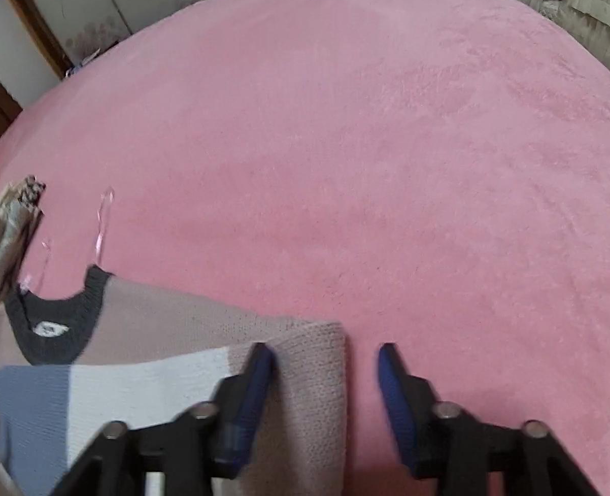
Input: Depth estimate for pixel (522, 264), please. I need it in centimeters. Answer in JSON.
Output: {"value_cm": 12.7}
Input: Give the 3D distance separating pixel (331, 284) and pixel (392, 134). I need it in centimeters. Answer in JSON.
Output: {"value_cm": 11.3}
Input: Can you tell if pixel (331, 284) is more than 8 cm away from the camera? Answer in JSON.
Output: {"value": true}
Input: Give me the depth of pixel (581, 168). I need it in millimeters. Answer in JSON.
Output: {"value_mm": 141}
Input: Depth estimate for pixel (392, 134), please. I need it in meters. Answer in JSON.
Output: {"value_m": 0.192}
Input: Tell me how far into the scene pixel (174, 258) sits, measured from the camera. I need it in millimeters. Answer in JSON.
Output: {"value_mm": 189}
